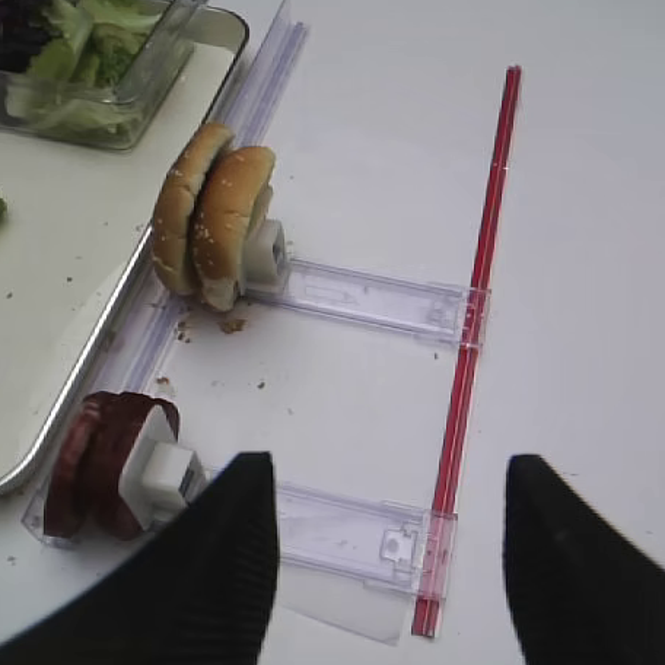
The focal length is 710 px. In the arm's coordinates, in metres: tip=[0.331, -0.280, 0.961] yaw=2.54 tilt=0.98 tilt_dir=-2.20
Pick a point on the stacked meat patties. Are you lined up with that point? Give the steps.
Stacked meat patties: at (102, 458)
Where the gripper would land, going straight down: below the image
Error right in the image: about -0.107 m
Error up in the image: about 0.072 m
Image right, in the arm's axes = (cos(yaw), sin(yaw)) = (cos(2.54), sin(2.54)) = (-0.824, 0.566)
Image up, in the arm's axes = (-sin(yaw), cos(yaw)) = (-0.566, -0.824)
Move = error right * image right + error up * image up = -0.107 * (-0.824, 0.566) + 0.072 * (-0.566, -0.824) = (0.047, -0.120) m
Goal = tip + move = (0.331, -0.280) + (0.047, -0.120) = (0.378, -0.400) m
Length of the move = sqrt(0.047^2 + (-0.120)^2) = 0.129 m
Lined up (within 0.02 m)? 0.129 >= 0.02, so no
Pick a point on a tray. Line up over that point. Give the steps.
Tray: at (96, 318)
Where the gripper would land, going straight down: below the image
Error right in the image: about -0.148 m
Error up in the image: about 0.173 m
Image right, in the arm's axes = (cos(yaw), sin(yaw)) = (cos(2.54), sin(2.54)) = (-0.824, 0.566)
Image up, in the arm's axes = (-sin(yaw), cos(yaw)) = (-0.566, -0.824)
Move = error right * image right + error up * image up = -0.148 * (-0.824, 0.566) + 0.173 * (-0.566, -0.824) = (0.024, -0.226) m
Goal = tip + move = (0.331, -0.280) + (0.024, -0.226) = (0.355, -0.506) m
Length of the move = sqrt(0.024^2 + (-0.226)^2) = 0.227 m
Already lined up (within 0.02 m)? 0.227 >= 0.02, so no
